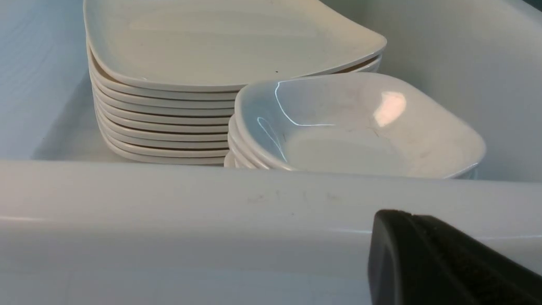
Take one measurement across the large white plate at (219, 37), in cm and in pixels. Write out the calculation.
Physical span ≈ 24.7 cm
Edges: (89, 44), (361, 26)
Span in pixels = √((361 − 89)² + (44 − 26)²) = 273 px
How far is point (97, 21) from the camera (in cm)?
47.4
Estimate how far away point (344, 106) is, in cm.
31.6
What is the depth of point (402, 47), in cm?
48.1
